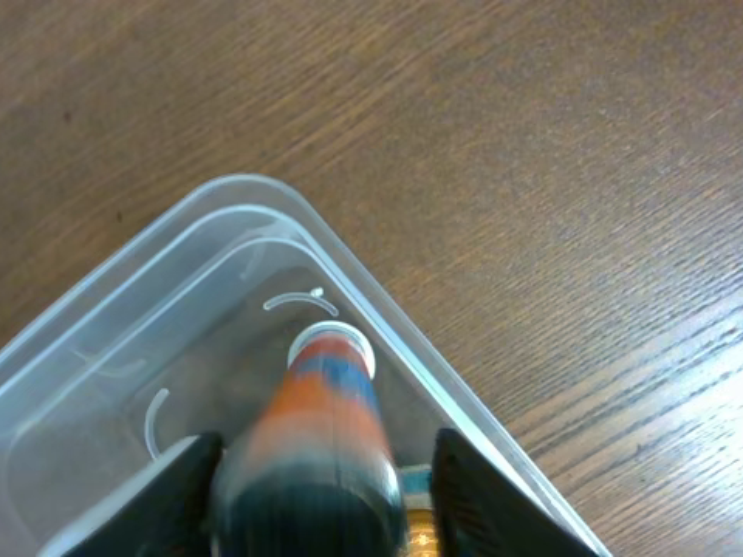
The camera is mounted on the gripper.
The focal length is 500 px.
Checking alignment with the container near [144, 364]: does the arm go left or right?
That's left.
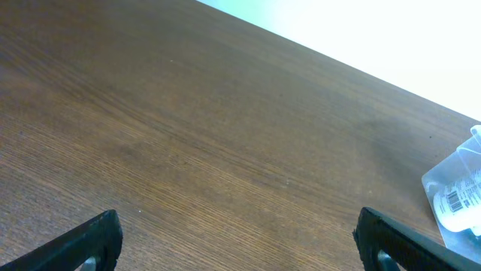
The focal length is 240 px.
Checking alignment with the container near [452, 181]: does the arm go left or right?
That's right.
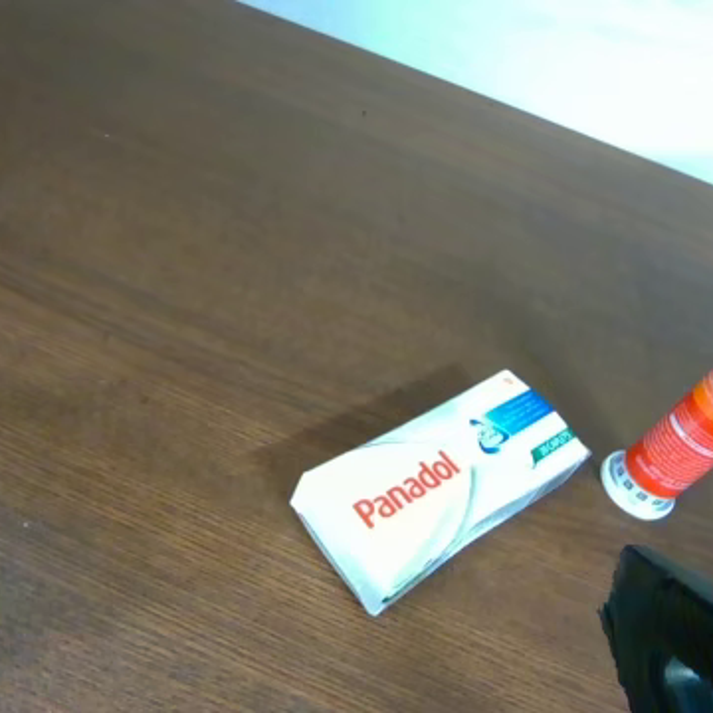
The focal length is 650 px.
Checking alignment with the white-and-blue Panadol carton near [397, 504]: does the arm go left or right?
That's right.
